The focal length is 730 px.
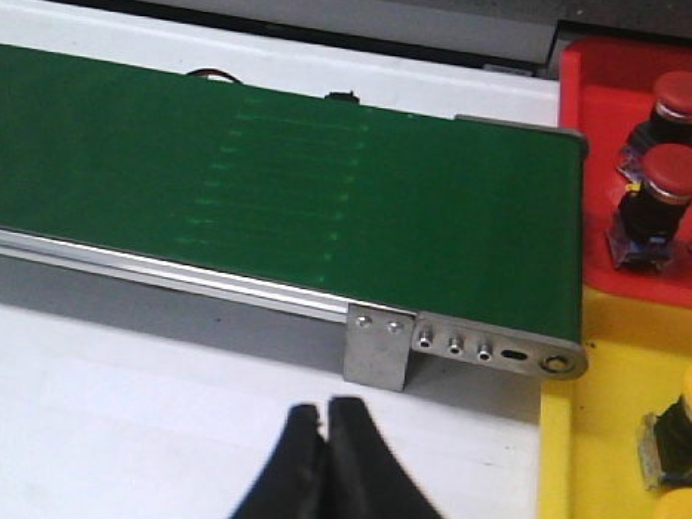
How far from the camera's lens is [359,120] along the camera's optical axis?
1.435 ft

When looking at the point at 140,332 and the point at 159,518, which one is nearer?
the point at 159,518

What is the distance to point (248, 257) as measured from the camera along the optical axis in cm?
36.6

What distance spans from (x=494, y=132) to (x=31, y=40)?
1.313 ft

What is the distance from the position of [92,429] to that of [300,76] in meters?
0.324

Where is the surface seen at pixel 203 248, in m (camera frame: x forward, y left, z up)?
(0.370, 0.073, 0.006)

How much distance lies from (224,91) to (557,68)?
0.282 m

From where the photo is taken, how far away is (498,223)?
0.388m

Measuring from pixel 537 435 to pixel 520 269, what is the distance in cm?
9.0

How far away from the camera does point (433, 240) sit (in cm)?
37.8

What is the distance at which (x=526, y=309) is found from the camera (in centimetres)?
35.2

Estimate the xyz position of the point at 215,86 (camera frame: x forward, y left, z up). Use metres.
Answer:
(0.454, 0.082, 0.108)

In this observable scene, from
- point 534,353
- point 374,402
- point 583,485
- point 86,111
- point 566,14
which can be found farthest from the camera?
point 566,14

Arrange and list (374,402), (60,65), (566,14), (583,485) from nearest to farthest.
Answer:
(583,485) → (374,402) → (60,65) → (566,14)

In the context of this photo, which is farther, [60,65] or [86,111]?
[60,65]

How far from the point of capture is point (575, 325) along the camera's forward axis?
1.137 ft

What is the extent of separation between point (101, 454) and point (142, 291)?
0.347 feet

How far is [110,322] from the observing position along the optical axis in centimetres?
42.4

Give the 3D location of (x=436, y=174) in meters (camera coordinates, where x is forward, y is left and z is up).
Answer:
(0.411, -0.051, 0.048)

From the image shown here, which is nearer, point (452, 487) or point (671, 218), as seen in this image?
point (452, 487)

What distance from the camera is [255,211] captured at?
0.388 m

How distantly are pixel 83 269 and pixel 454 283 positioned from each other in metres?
0.191

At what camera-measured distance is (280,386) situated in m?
0.401
